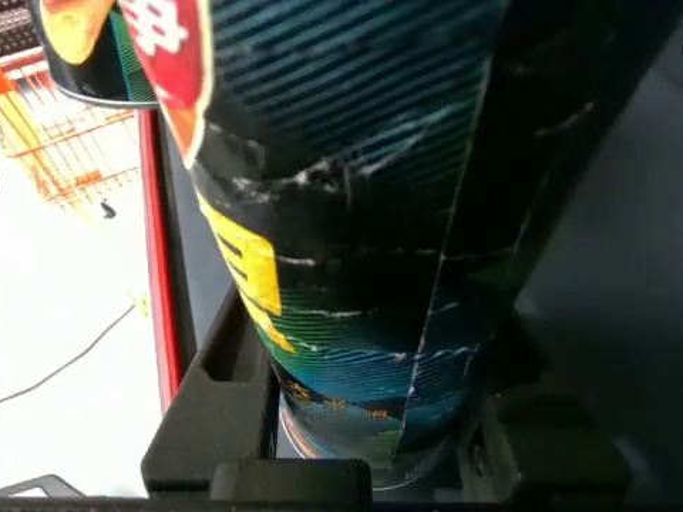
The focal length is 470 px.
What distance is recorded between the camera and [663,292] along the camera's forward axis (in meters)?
0.216

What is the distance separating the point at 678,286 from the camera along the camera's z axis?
0.216 meters

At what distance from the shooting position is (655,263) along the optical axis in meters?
0.224

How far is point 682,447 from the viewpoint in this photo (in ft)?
0.592

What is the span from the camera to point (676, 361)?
19.8 cm

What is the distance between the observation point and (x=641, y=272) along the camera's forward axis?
22.2cm
